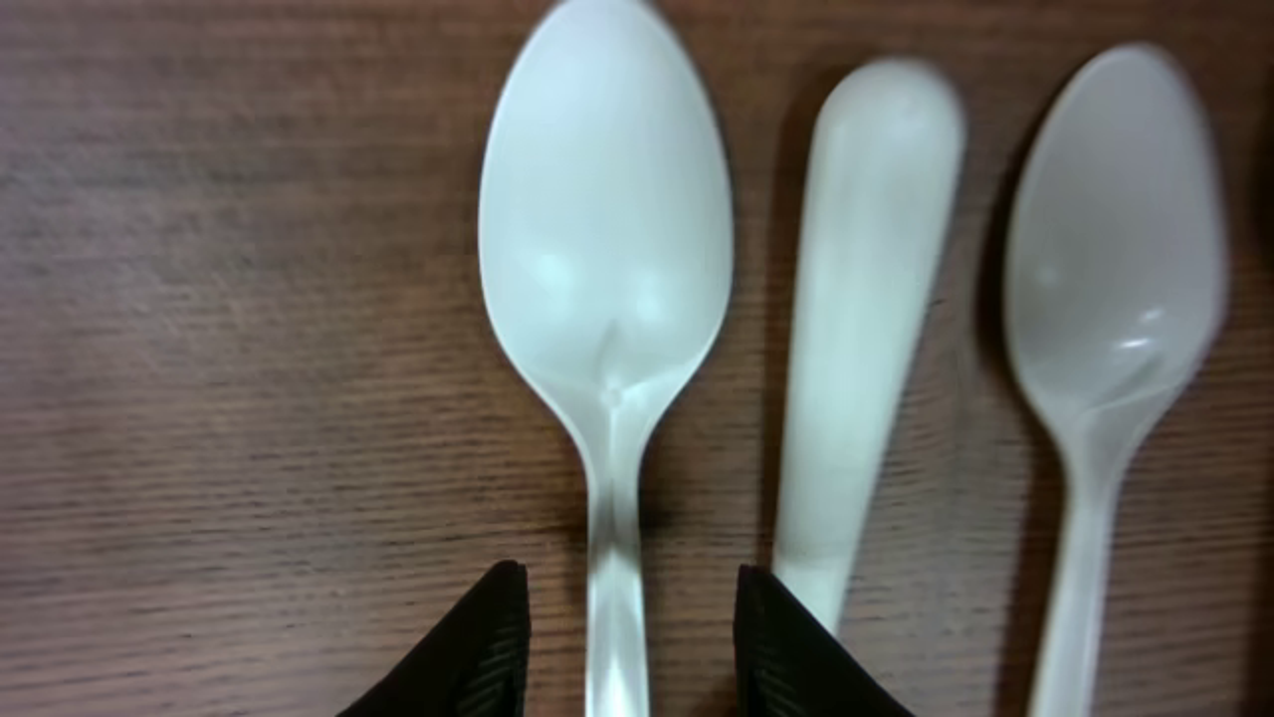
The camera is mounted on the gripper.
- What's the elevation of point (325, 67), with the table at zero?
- 0.0 centimetres
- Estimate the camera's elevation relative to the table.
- 10.1 centimetres
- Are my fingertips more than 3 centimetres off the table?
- no
